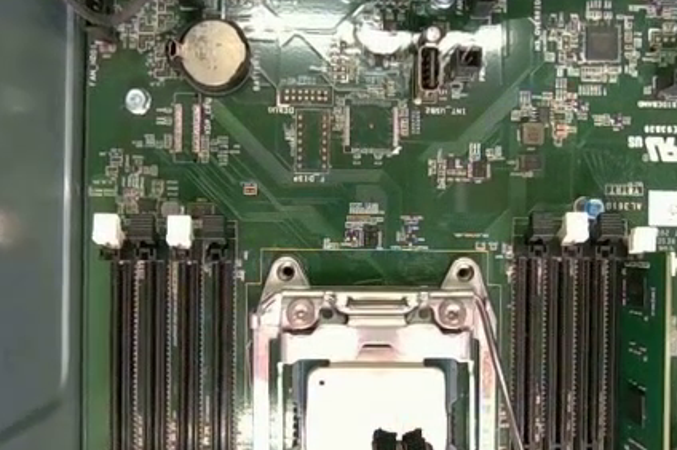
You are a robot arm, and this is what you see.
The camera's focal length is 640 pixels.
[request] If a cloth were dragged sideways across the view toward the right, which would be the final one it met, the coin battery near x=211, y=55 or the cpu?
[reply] The cpu
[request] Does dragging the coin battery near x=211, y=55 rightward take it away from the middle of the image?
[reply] No
